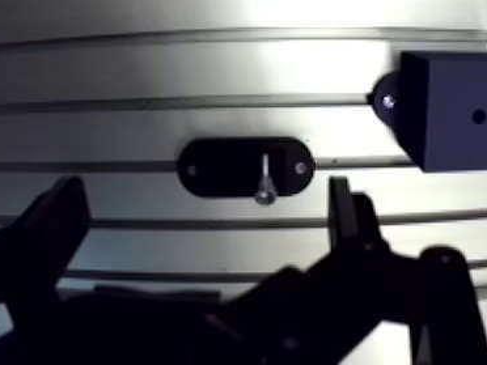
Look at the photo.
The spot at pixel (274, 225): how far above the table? It's 0.0 inches up.
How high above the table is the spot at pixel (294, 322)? Its height is 11.4 inches.
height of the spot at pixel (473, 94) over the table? Its height is 2.7 inches.
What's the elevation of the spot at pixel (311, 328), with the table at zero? Its height is 11.3 inches.
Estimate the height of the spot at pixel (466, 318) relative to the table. It's 11.4 inches up.
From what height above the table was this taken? The camera is at 14.6 inches.
